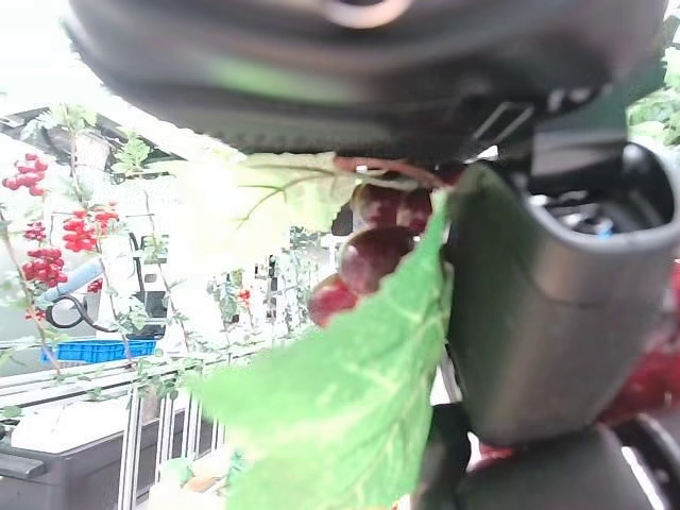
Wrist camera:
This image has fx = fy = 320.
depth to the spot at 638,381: 7.3 cm
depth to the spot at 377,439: 6.3 cm
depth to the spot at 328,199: 8.2 cm
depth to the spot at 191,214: 8.3 cm
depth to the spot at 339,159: 7.2 cm
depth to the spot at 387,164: 7.2 cm
